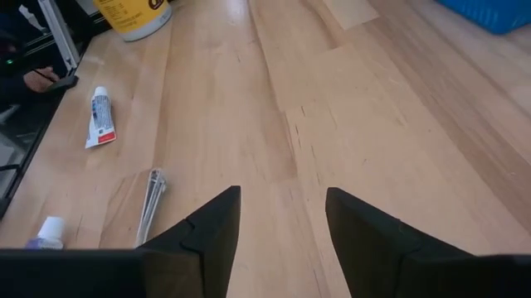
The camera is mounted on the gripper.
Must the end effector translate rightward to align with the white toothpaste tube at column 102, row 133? Nope
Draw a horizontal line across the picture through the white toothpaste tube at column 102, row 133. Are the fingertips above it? Nope.
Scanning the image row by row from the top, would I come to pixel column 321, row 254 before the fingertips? Nope.
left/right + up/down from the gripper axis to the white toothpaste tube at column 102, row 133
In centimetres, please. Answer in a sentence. The alignment correction needed for the white toothpaste tube at column 102, row 133 in the tool frame is 20.4 centimeters left and 3.9 centimeters down.
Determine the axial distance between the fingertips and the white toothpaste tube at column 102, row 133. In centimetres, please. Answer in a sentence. The remaining forward travel before the fingers are even with the white toothpaste tube at column 102, row 133 is 21.4 centimeters.
